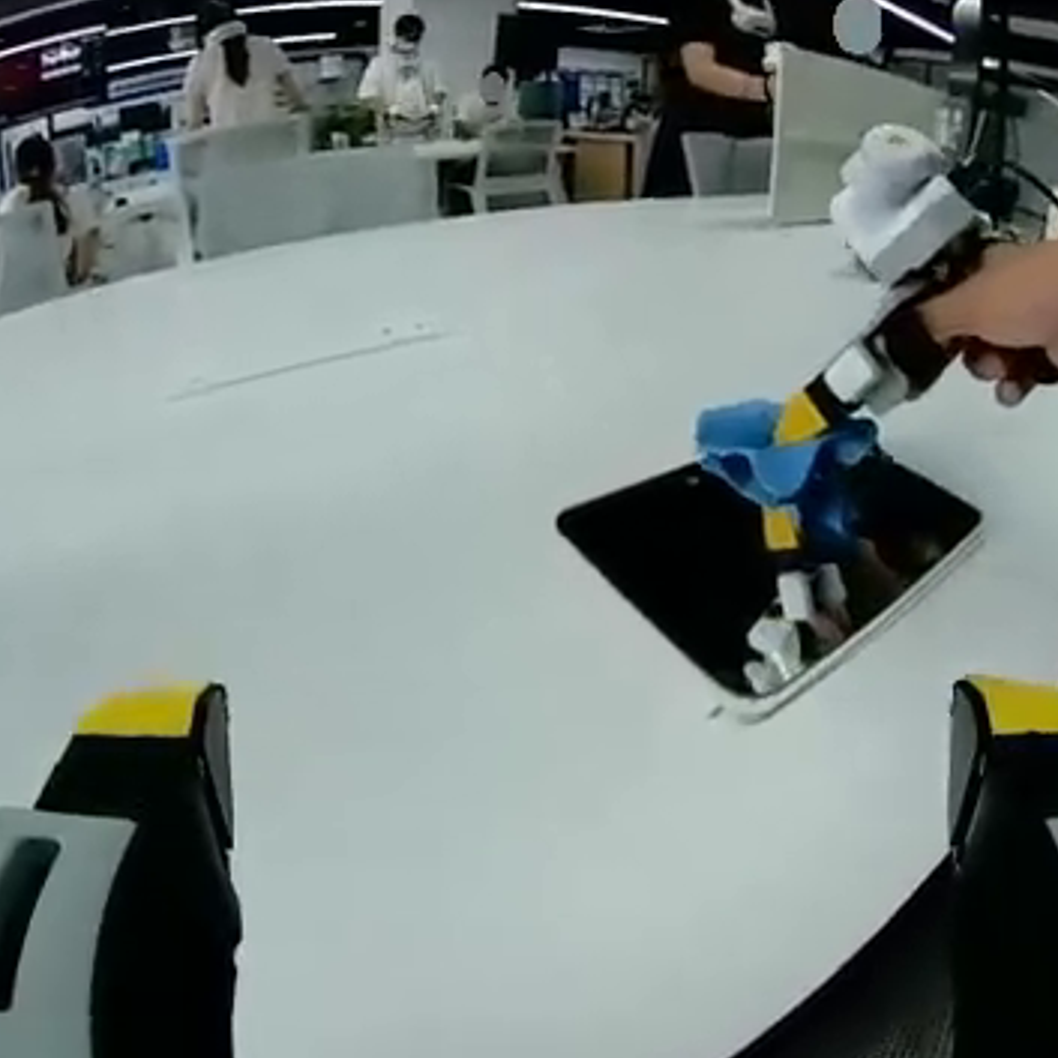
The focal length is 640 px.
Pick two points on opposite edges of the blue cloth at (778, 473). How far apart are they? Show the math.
Physical span ≈ 9.6 cm
Edge pixels: (699, 461), (847, 485)
Span in pixels = sqrt((847 - 699)^2 + (485 - 461)^2) = 150 px
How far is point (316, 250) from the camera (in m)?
1.005
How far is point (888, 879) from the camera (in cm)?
17.0
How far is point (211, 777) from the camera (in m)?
0.077
